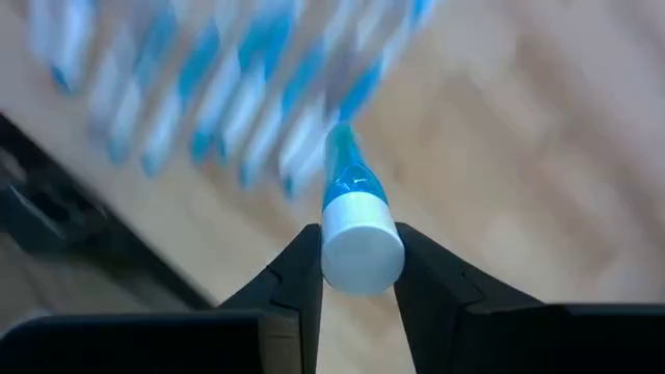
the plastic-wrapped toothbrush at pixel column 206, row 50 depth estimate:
24.6 cm
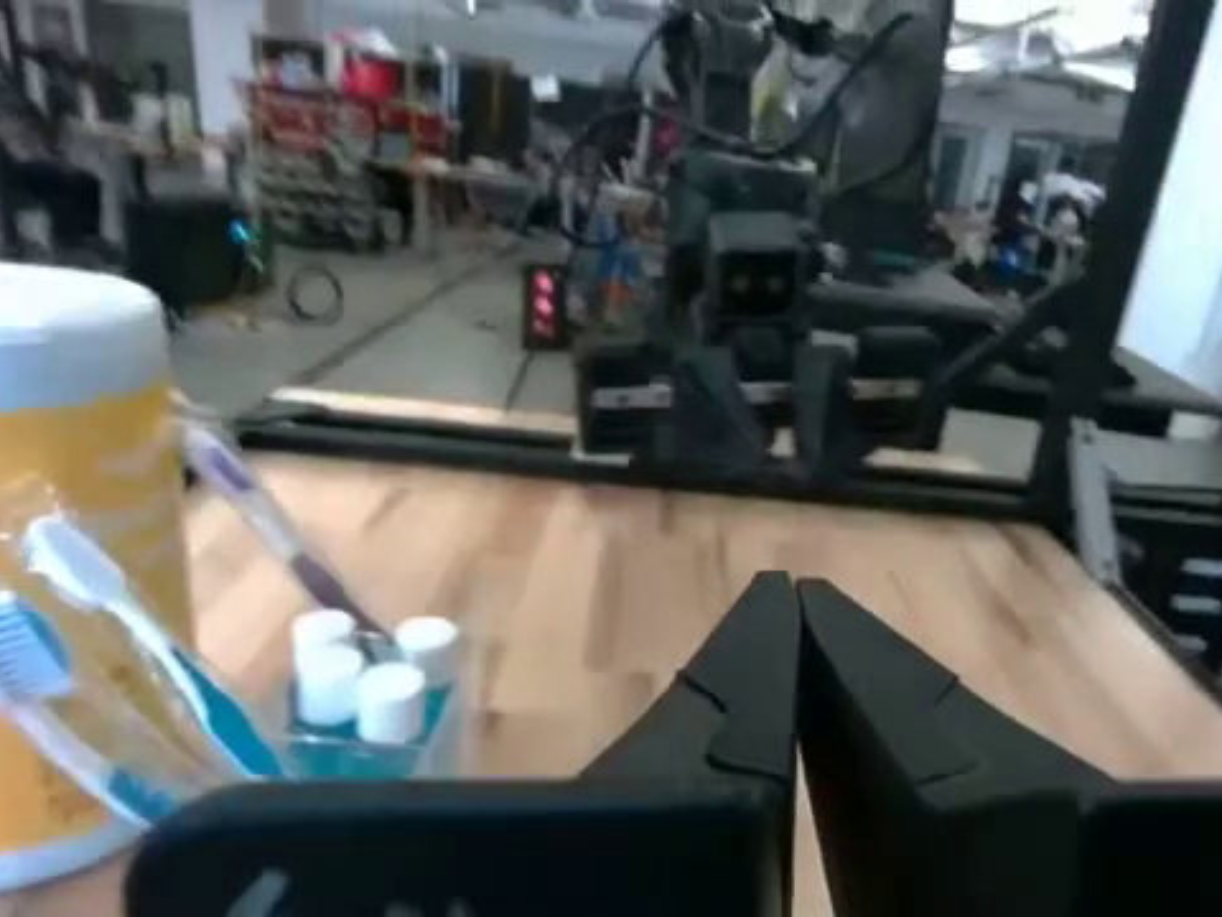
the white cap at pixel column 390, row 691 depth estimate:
28.8 cm
